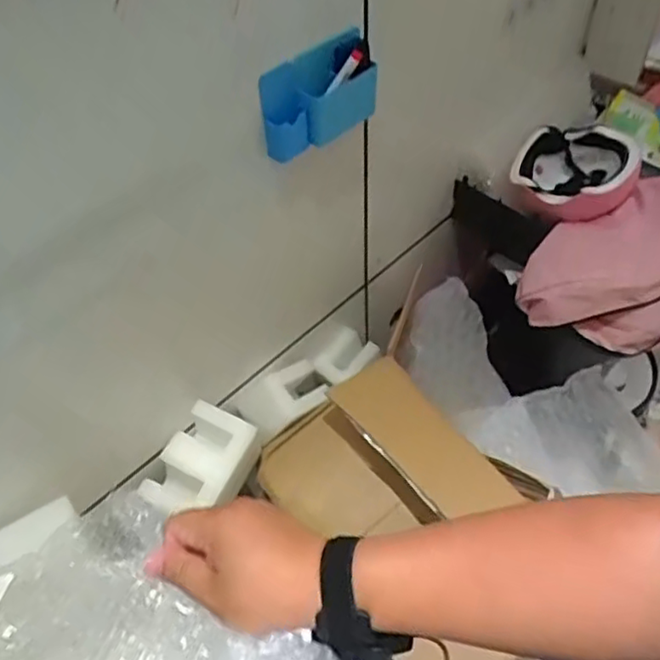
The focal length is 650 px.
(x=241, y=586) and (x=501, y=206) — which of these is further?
(x=501, y=206)

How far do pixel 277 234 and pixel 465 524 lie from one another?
0.672m

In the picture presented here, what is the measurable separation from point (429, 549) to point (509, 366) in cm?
129.5

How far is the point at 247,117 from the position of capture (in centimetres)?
84.1

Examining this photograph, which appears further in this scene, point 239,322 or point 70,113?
point 239,322

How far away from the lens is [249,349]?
1173 mm

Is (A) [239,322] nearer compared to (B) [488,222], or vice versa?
(A) [239,322]

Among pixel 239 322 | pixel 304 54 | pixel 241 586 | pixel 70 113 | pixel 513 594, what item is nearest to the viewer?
pixel 513 594

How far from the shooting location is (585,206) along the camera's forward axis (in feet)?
3.663

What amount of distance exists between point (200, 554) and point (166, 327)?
72.7 cm

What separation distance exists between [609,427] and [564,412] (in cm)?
11.6

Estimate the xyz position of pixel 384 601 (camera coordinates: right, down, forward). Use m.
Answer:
(0.034, 0.166, 0.400)

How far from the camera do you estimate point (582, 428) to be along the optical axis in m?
1.354

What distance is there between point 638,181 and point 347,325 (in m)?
0.562

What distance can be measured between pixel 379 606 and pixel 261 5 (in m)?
0.640

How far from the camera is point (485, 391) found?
4.335 ft

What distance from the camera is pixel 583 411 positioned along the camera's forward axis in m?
1.375

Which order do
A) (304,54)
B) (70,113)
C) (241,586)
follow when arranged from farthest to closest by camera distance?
1. (70,113)
2. (304,54)
3. (241,586)

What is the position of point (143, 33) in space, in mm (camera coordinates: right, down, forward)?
(-231, -367, 809)

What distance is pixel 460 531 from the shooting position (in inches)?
15.95

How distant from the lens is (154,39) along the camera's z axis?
80.7 centimetres

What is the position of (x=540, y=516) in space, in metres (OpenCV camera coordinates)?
(0.128, 0.113, 0.396)

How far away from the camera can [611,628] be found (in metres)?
0.359
